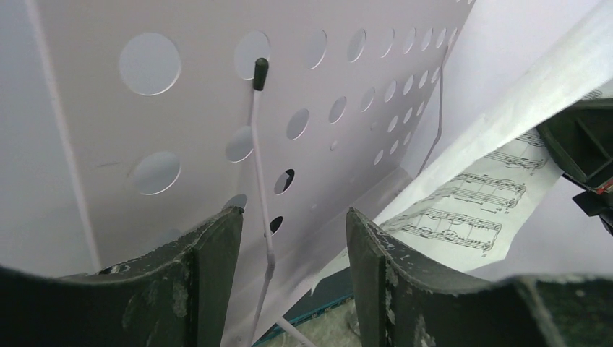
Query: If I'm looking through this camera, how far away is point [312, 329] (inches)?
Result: 28 inches.
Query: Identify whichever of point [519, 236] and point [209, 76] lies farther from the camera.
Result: Point [519, 236].
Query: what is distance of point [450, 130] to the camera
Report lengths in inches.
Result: 32 inches.
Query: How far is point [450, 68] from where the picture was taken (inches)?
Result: 30 inches.
